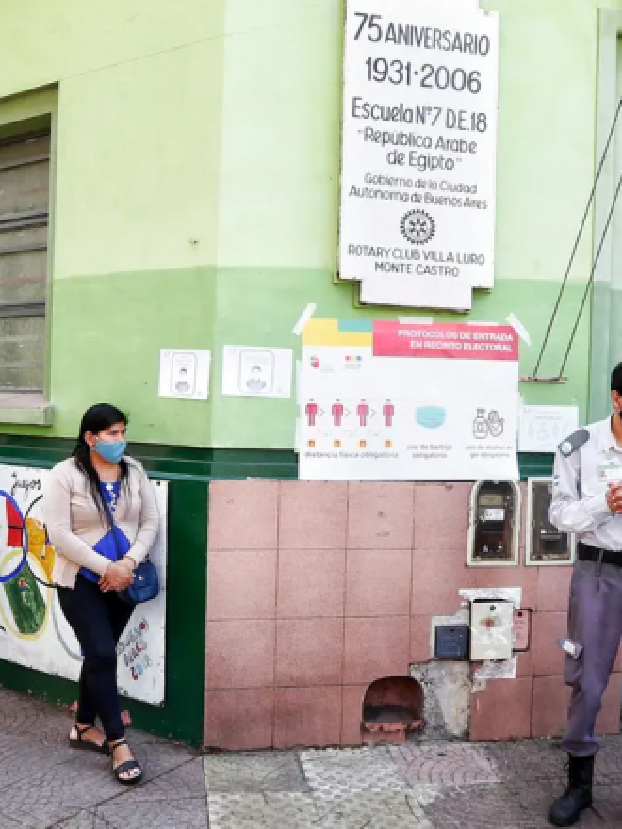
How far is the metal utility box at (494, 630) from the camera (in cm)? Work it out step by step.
Edge pixels: (491, 599), (491, 661)
Actual size ≈ 30.8 cm
Size in pixels = 661 - 599 = 62 px
Focal length ≈ 980 px
Depth = focal length · actual size / size in pixels = 980 · 30.8 / 62 = 486.8 cm
